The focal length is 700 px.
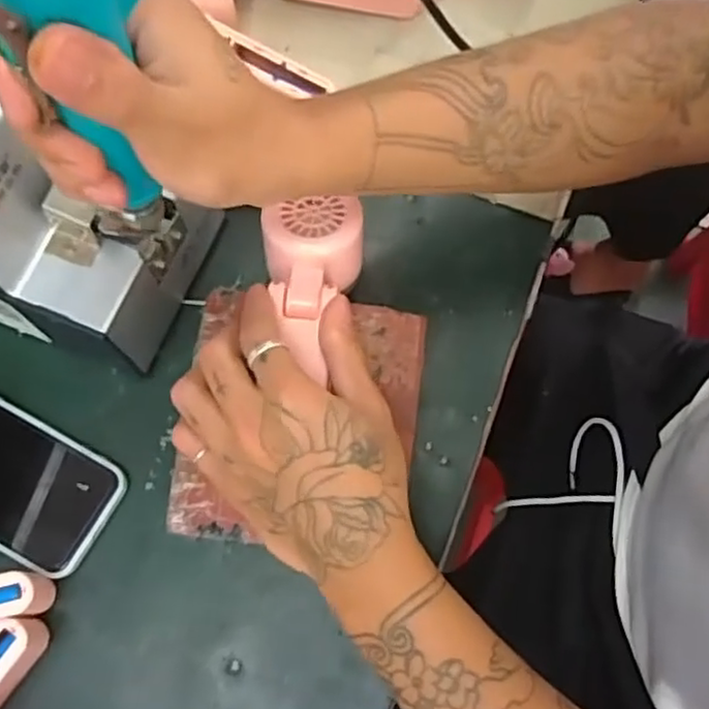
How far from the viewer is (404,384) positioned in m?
0.40

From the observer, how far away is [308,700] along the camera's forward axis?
383 millimetres

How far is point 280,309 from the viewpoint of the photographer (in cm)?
39.6

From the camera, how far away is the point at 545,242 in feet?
1.59

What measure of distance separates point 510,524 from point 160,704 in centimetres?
37.2

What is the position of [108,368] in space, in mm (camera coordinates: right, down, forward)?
(-153, 11, 442)

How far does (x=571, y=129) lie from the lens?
1.199 feet

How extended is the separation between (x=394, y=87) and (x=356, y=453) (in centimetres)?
17.3

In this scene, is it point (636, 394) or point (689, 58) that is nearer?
point (689, 58)

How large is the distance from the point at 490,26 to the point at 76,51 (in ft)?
1.27

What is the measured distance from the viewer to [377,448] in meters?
0.34

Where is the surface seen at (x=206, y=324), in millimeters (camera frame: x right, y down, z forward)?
(-85, -16, 411)

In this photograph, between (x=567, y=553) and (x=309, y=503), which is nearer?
(x=309, y=503)

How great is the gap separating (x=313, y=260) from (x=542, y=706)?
0.867 ft

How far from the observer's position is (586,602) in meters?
0.58

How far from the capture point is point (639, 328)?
63.1 cm

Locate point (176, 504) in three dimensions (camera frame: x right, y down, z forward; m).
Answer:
(-0.097, 0.084, 0.378)

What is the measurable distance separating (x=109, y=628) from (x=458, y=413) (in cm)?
24.6

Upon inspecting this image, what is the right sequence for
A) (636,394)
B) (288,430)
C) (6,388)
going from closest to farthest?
(288,430) < (6,388) < (636,394)

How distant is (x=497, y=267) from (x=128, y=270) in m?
0.24

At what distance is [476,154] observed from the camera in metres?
0.36

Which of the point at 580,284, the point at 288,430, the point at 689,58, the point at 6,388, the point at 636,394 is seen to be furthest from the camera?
the point at 580,284

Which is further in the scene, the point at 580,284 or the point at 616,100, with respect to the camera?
the point at 580,284
